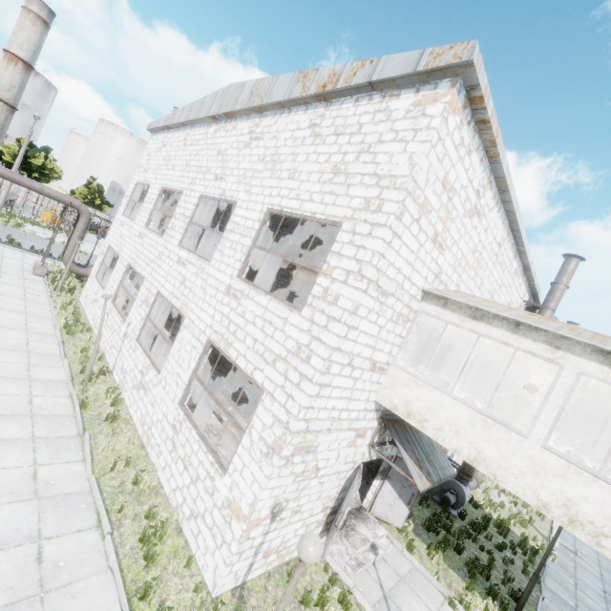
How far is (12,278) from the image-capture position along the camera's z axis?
17125 mm

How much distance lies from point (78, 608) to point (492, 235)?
40.8 feet

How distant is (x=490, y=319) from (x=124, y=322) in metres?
13.4

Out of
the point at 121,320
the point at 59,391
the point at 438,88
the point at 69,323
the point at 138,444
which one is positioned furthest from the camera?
the point at 69,323

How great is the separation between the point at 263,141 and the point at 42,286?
16.8m

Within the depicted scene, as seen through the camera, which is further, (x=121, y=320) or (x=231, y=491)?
(x=121, y=320)

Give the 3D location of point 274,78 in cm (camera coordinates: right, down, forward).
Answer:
(-97, -710, 956)

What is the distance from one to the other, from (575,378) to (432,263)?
3.47 metres

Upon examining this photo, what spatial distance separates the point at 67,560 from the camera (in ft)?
18.1

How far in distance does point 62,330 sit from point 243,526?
12935mm

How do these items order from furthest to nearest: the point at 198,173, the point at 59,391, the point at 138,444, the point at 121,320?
the point at 121,320 > the point at 198,173 > the point at 59,391 > the point at 138,444

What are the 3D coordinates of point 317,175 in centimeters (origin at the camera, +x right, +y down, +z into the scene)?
(29, -318, 745)

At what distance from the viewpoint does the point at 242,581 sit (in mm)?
6527

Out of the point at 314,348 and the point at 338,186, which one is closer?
the point at 314,348

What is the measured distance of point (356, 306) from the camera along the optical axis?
589cm

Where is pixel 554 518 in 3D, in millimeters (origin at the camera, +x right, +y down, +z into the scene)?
(4198, 3601, 5156)

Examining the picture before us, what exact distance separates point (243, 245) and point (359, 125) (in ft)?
13.8

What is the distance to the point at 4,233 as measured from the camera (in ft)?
84.3

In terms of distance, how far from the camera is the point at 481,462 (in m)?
6.00

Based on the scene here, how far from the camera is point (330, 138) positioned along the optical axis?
295 inches

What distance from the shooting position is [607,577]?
14.7 metres

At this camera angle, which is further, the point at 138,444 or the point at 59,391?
the point at 59,391

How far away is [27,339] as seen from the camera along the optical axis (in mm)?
11859
